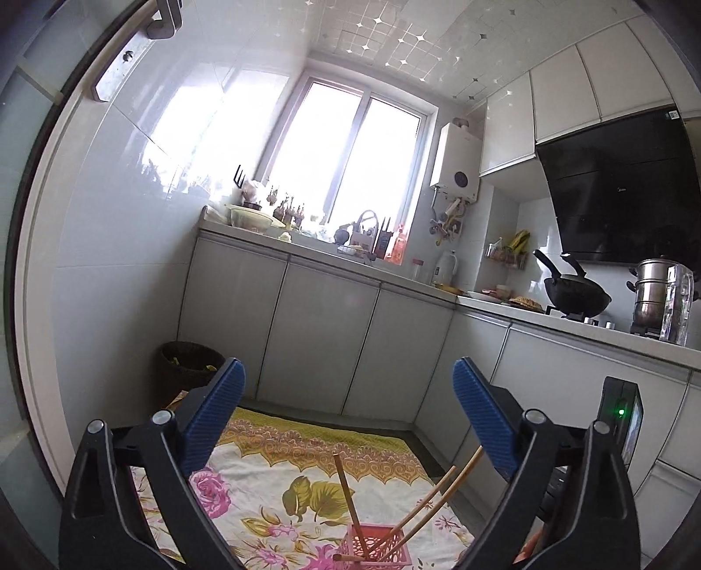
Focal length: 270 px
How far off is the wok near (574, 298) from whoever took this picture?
about 77.8 cm
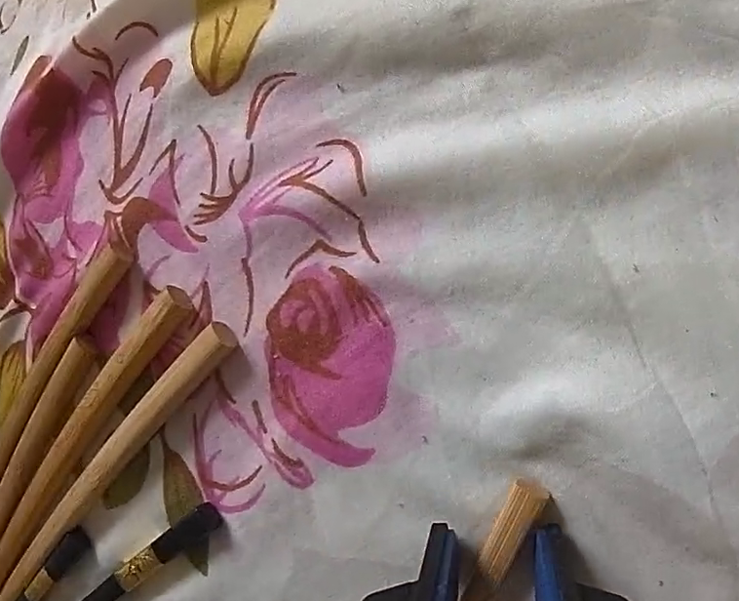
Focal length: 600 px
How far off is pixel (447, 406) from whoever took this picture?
about 12.1 cm
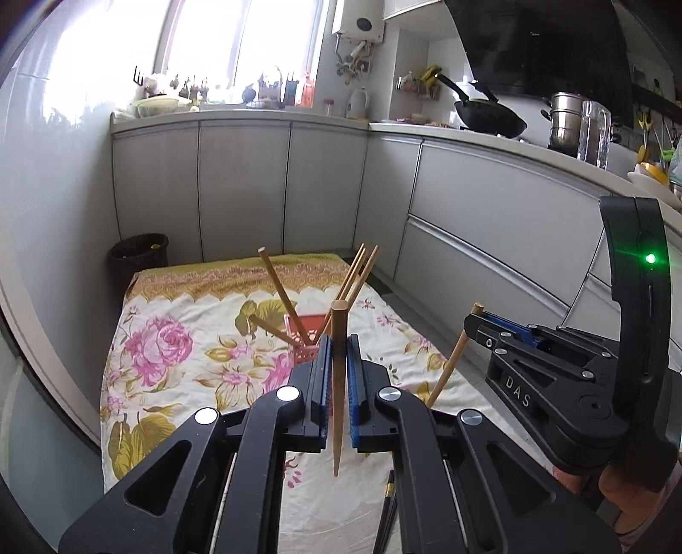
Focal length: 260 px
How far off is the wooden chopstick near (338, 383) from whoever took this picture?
about 13.0 cm
